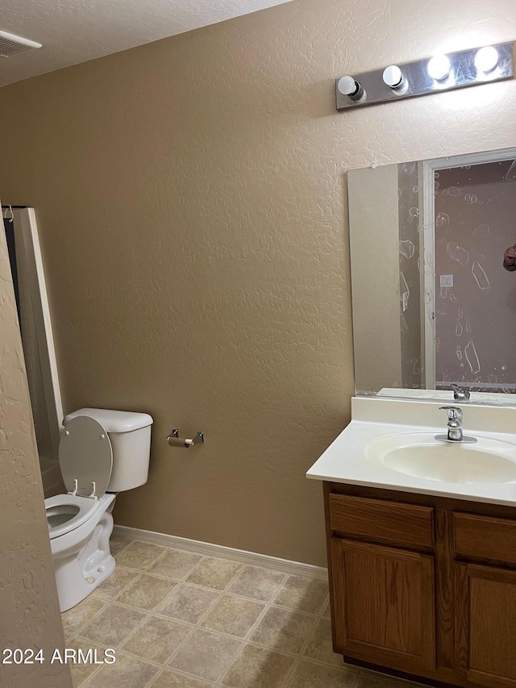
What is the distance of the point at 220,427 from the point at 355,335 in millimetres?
824

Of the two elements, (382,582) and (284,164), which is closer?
(382,582)

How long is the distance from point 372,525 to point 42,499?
1013mm

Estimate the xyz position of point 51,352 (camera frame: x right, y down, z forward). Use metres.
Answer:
(-1.13, 0.04, 2.93)

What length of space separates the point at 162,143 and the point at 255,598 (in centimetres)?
208

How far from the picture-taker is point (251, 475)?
2.53 meters

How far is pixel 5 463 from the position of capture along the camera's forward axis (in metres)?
1.08

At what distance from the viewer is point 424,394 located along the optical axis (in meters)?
2.08

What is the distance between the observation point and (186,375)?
2.60 meters

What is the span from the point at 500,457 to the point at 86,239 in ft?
7.01

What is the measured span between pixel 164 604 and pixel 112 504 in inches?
23.4

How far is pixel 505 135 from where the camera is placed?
1820mm

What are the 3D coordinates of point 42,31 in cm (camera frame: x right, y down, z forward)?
(-89, -129, 221)

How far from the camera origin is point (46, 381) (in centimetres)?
296

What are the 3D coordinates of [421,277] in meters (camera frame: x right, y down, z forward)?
(0.62, -0.25, 2.03)

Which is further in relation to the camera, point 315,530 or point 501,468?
point 315,530

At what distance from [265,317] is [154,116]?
1057 mm

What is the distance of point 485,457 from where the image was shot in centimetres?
183

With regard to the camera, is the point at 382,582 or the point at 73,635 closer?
the point at 382,582

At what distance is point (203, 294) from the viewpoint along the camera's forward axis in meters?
2.48

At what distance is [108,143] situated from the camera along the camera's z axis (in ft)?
8.46

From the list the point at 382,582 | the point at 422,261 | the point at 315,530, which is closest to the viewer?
the point at 382,582

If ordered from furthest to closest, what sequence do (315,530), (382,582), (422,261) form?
(315,530) → (422,261) → (382,582)
